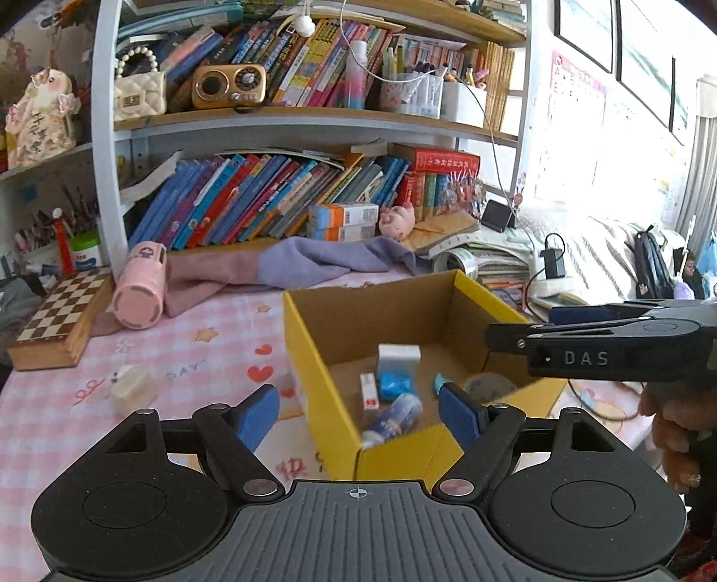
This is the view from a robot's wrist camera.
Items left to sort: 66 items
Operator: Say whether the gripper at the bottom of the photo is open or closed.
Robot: It is open
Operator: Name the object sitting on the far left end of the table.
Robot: A wooden chessboard box
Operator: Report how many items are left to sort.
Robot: There are 66 items left to sort.
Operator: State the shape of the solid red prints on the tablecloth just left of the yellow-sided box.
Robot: The red prints are heart-shaped.
Operator: In terms of depth, which comes first from the camera: pixel (453, 44) or pixel (526, 384)?
Robot: pixel (526, 384)
Operator: distance from camera to pixel (412, 49) (cm)? Leave out the unit.
Robot: 59.9
Operator: What's the depth of the bookshelf near (314, 120) in this frame (cm)? Leave out the unit.
Robot: 58.8
